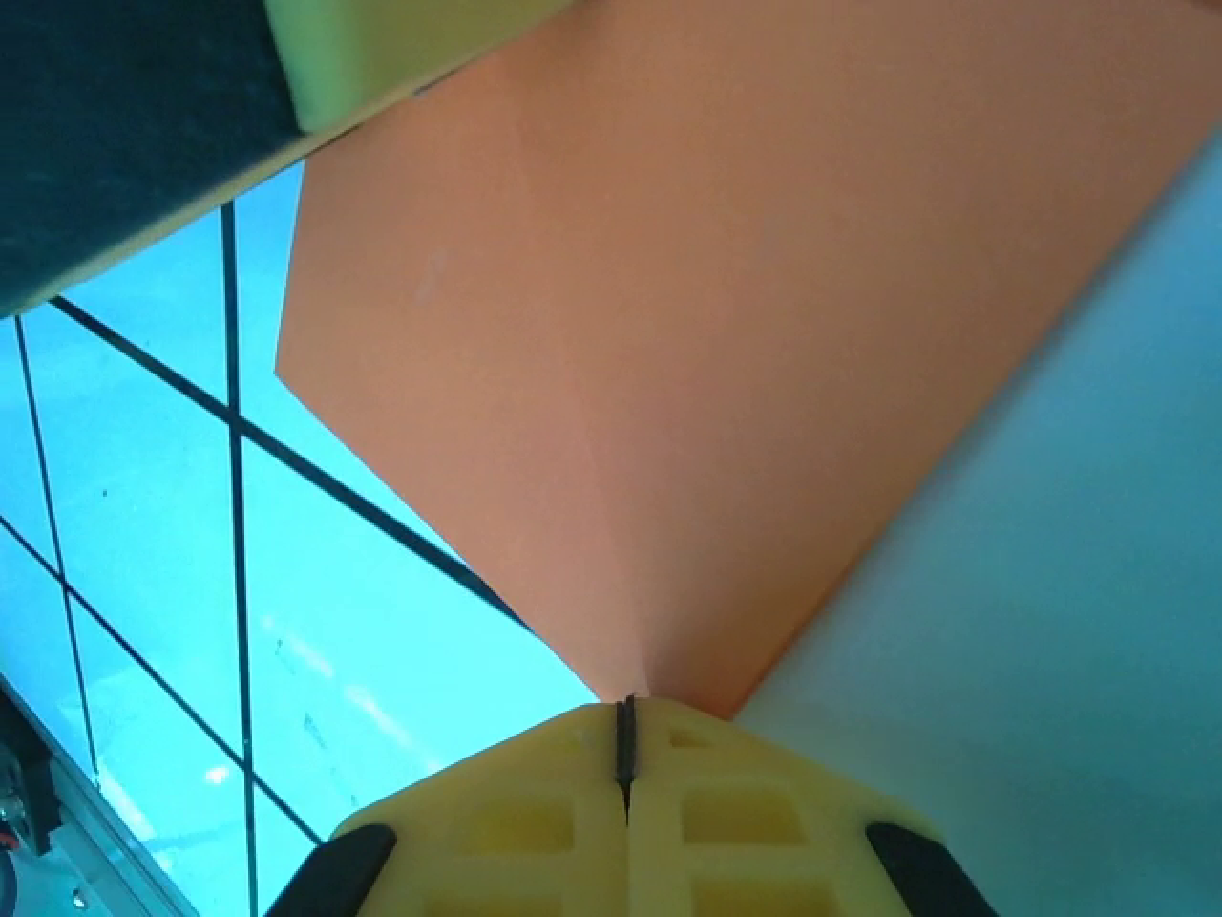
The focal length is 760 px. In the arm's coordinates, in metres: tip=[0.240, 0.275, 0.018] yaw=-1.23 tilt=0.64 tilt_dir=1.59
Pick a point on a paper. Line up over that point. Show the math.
Paper: at (764, 344)
Spot straight below the gripper: (667, 707)
Error right in the picture ≈ 0.013 m
Error up in the picture ≈ 0.048 m
Picture right, in the arm's axes = (cos(yaw), sin(yaw)) = (cos(-1.23), sin(-1.23)) = (0.334, -0.942)
Picture up, in the arm's axes = (-sin(yaw), cos(yaw)) = (0.942, 0.334)
Move = error right × picture right + error up × picture up = 0.013 × (0.334, -0.942) + 0.048 × (0.942, 0.334) = (0.050, 0.004) m
New position = tip + move = (0.240, 0.275) + (0.050, 0.004) = (0.290, 0.279) m
Length of the move = √(0.050² + 0.004²) = 0.050 m
Lined up already (within 0.02 m)? 0.050 ≥ 0.02, so no
